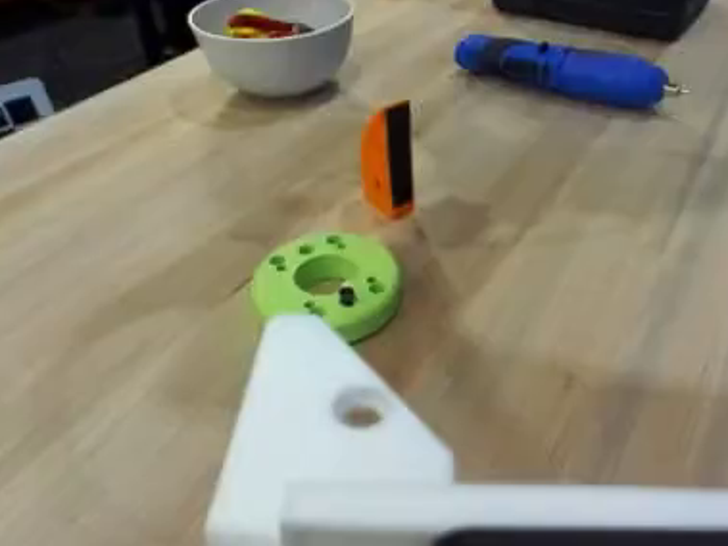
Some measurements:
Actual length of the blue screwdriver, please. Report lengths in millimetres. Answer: Estimated 221 mm.
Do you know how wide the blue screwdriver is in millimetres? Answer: Somewhere near 44 mm.
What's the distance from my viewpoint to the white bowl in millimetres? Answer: About 607 mm.
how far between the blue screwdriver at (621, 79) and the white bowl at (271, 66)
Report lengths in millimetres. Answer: Around 306 mm, point to point.
